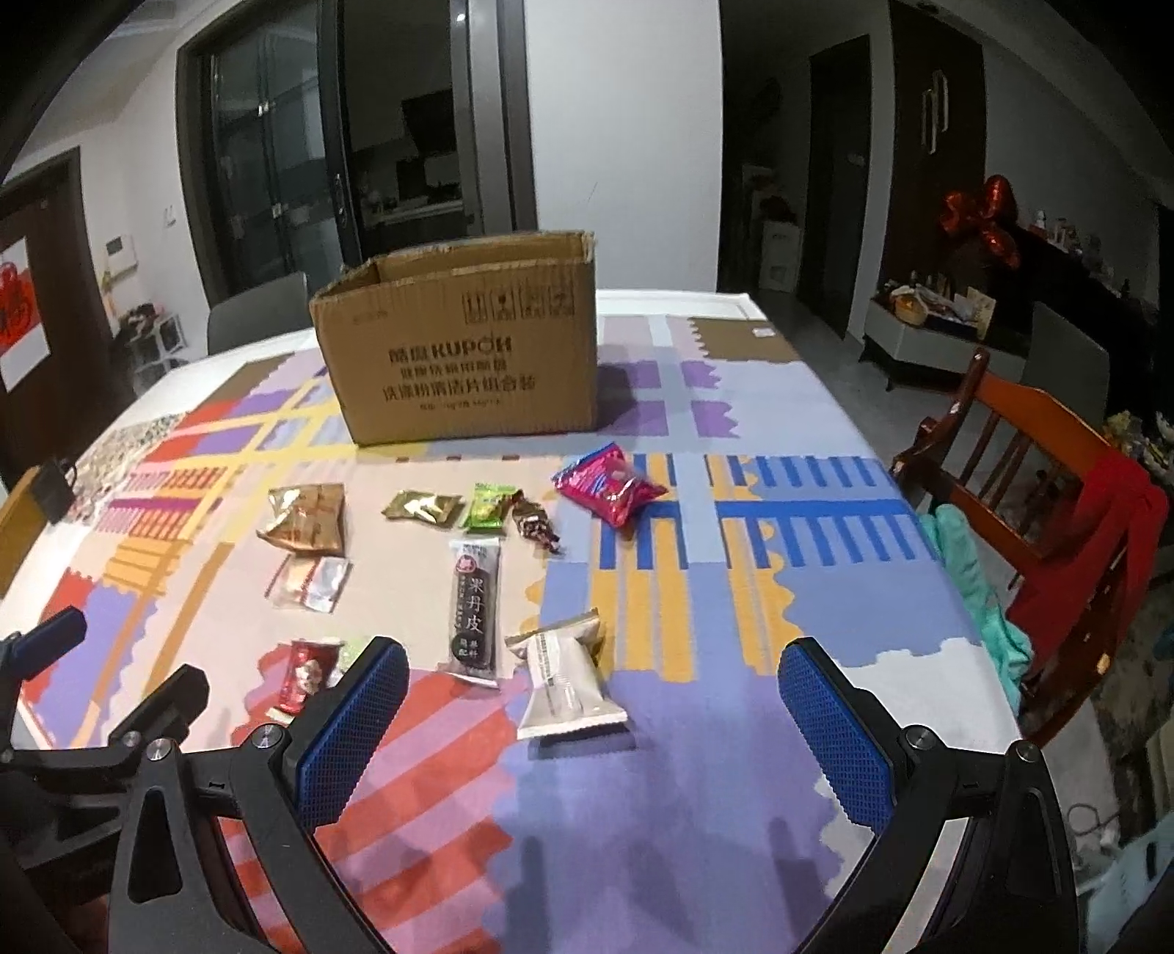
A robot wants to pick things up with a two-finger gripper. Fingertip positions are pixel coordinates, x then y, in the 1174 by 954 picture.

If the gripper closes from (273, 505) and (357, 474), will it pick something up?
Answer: No

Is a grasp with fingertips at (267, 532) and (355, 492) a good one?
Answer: Yes

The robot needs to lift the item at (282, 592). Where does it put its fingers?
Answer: [[265, 555], [352, 525]]

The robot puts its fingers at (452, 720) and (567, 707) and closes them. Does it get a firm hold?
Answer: No

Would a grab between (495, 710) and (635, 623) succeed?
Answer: Yes

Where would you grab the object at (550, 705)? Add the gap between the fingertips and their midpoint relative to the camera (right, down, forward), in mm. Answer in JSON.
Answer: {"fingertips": [[514, 691], [616, 671]], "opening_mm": 52, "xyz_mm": [-14, 88, 213]}

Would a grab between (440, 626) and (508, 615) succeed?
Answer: Yes

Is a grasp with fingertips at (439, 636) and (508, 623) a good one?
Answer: Yes

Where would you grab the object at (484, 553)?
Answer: [[437, 613], [511, 602]]

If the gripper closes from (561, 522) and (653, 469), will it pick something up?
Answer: Yes

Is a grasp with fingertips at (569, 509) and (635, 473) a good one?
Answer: Yes

